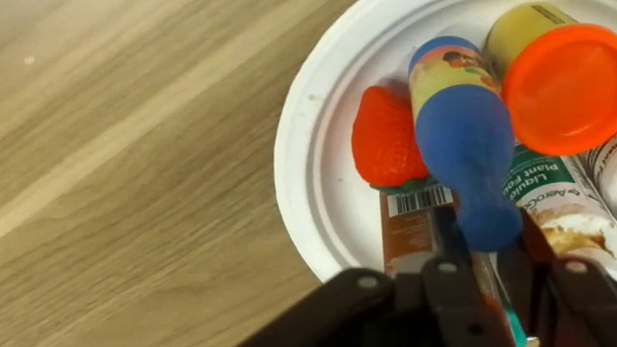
depth order the yellow tub located at (567, 88) vs the red strawberry located at (385, 138) - farther: The red strawberry.
depth order the plant food bottle located at (549, 183) vs the spot at pixel (165, 27) - farther: The spot at pixel (165, 27).
depth order the blue bottle located at (464, 127) vs the white plate located at (297, 142) - farther: The white plate.
depth order the spot at pixel (20, 275) vs the spot at pixel (510, 96) - farther: The spot at pixel (20, 275).
